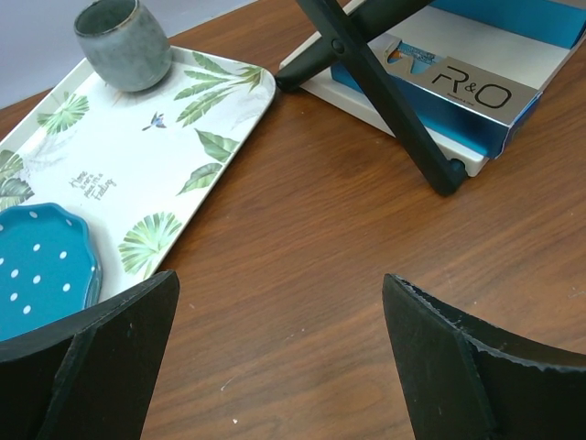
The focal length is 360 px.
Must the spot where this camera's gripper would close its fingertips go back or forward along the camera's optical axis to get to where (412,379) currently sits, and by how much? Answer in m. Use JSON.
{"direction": "back", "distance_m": 0.037}

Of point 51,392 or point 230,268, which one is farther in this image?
point 230,268

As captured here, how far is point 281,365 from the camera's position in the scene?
0.939 ft

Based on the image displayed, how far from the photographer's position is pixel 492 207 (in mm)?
314

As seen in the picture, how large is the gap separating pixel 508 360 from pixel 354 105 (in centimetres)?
33.9

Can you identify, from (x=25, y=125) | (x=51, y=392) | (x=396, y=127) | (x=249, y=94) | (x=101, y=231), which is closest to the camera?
(x=51, y=392)

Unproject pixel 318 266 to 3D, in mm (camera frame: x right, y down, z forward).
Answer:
(17, 39, 318)

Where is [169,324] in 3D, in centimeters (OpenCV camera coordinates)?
(-5.0, 3.9, 13.8)

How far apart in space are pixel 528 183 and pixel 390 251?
0.140 meters

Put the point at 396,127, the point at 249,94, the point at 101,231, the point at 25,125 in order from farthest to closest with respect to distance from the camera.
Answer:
the point at 25,125 → the point at 249,94 → the point at 101,231 → the point at 396,127

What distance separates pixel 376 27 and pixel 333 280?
200 millimetres

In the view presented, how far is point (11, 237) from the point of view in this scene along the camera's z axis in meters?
0.371

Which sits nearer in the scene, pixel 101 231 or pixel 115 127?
pixel 101 231

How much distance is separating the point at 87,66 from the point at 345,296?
0.482 m

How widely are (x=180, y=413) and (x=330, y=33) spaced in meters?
0.319

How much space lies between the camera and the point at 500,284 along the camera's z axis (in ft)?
0.932

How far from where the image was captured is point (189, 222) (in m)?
0.364

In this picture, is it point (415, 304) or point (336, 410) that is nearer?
point (415, 304)

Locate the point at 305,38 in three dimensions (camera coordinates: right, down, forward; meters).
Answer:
(0.008, -0.240, 0.462)

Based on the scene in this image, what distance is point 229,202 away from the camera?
0.367 m

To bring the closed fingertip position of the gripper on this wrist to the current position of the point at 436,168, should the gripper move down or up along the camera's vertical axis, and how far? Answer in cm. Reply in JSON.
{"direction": "up", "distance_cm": 7.1}

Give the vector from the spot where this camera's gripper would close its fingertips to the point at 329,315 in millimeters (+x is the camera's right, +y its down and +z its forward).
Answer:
(33, 53, 149)

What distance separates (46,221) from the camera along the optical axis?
370mm

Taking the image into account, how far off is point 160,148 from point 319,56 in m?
0.206

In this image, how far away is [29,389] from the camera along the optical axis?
0.065 meters

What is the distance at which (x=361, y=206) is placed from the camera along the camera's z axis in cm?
33.7

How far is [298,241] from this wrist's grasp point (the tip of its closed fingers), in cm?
18.5
